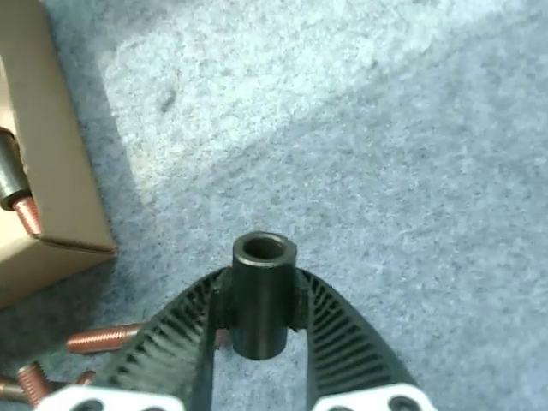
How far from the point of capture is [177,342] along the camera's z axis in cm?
9.0

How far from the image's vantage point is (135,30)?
0.671 ft

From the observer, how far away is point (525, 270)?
159mm

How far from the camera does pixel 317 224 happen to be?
6.81 inches

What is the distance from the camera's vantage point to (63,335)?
0.179 m

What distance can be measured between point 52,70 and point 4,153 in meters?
0.047

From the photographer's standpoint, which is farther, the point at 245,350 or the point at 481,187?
the point at 481,187

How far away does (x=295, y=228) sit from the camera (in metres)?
0.174

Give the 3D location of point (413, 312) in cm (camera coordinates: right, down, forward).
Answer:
(5.4, 4.4, 16.1)

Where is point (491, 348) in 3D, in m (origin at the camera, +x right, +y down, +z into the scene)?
(0.083, 0.057, 0.155)

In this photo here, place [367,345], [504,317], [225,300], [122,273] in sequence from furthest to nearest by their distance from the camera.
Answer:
[122,273] → [504,317] → [225,300] → [367,345]

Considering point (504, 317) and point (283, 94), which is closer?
point (504, 317)

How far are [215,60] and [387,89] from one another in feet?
0.283

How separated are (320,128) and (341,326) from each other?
0.106 m

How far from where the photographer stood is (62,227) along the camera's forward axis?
148 mm

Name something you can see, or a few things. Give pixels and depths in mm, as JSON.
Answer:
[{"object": "black sleeve", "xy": [261, 301], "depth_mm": 111}]

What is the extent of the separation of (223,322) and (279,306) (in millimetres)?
18

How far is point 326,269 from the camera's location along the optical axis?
0.169 meters
